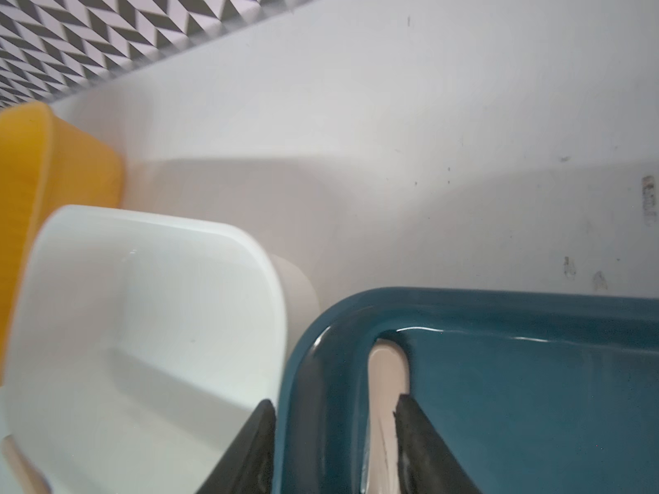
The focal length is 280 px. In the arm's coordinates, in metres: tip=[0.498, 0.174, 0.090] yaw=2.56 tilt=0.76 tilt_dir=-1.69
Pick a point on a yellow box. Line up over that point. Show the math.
Yellow box: pixel (9, 234)
Spot straight below the gripper: (357, 379)
Offset right in the image ≈ -0.412 m
Offset up in the image ≈ 0.116 m
Image right, in the arm's axes = (cos(yaw), sin(yaw)) = (cos(2.56), sin(2.56)) = (-0.836, 0.549)
Image up, in the arm's axes = (-sin(yaw), cos(yaw)) = (-0.549, -0.836)
Move = offset right × image right + offset up × image up = -0.412 × (-0.836, 0.549) + 0.116 × (-0.549, -0.836) = (0.281, -0.323) m
Target = tip + move = (0.498, 0.174) + (0.281, -0.323) = (0.779, -0.149) m
Distance to move = √(0.281² + (-0.323)²) = 0.428 m
Already lined up (within 0.02 m)? 0.428 ≥ 0.02, so no
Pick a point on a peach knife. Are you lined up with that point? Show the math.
Peach knife: pixel (386, 376)
Spot straight below the gripper: (357, 379)
Offset right in the image ≈ 0.014 m
Offset up in the image ≈ 0.003 m
Image right, in the arm's axes = (cos(yaw), sin(yaw)) = (cos(2.56), sin(2.56)) = (-0.836, 0.549)
Image up, in the arm's axes = (-sin(yaw), cos(yaw)) = (-0.549, -0.836)
Move = offset right × image right + offset up × image up = 0.014 × (-0.836, 0.549) + 0.003 × (-0.549, -0.836) = (-0.013, 0.005) m
Target = tip + move = (0.498, 0.174) + (-0.013, 0.005) = (0.485, 0.179) m
Distance to move = √((-0.013)² + 0.005²) = 0.014 m
Lined up (within 0.02 m)? 0.014 < 0.02, so yes
